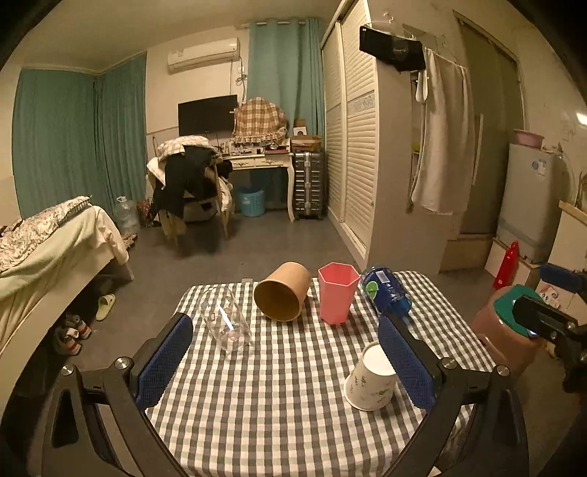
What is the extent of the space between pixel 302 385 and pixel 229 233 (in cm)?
191.0

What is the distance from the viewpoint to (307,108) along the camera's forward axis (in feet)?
7.080

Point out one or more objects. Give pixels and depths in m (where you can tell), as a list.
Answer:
- blue bottle [385,294]: 0.352 m
- clear glass [226,323]
- brown paper cup [283,292]
- checked tablecloth [286,404]: 0.245 m
- pink cup [336,292]: 0.337 m

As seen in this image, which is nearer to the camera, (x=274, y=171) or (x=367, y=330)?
(x=367, y=330)

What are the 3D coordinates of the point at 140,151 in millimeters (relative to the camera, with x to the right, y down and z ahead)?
(-1949, -1339, 2359)

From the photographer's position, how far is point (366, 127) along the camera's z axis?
1.236 m

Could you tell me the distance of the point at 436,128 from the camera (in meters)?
0.862

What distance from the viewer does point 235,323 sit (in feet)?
1.078

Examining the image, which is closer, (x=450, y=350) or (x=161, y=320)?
(x=450, y=350)

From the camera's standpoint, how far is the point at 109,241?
43.41 inches

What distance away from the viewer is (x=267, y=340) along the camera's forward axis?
0.350m

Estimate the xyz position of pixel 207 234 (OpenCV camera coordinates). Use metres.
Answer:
(-0.745, -0.160, 2.068)

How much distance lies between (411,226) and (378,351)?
45.56 inches

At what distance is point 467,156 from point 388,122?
1.898ft

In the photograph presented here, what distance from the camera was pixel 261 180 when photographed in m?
2.461

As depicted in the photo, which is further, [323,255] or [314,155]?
[314,155]

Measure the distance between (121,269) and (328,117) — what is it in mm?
2360

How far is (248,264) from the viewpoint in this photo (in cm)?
156.6
